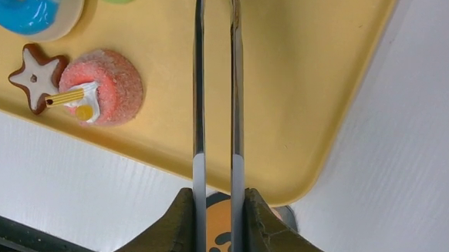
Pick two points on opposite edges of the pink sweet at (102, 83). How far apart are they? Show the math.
Actual size ≈ 5.3 cm
Edges: (77, 59), (135, 115)
Apparent size = √((135 - 77)² + (115 - 59)²) = 81 px
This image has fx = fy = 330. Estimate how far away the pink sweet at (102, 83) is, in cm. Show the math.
Distance = focal length × actual size / apparent size = 330 × 5.3 / 81 = 21.6 cm
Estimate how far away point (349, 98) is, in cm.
21.5
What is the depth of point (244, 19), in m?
0.22
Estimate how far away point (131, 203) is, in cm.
27.6
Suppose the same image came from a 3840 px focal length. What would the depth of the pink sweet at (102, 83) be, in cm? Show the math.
Distance = focal length × actual size / apparent size = 3840 × 5.3 / 81 = 251.3 cm
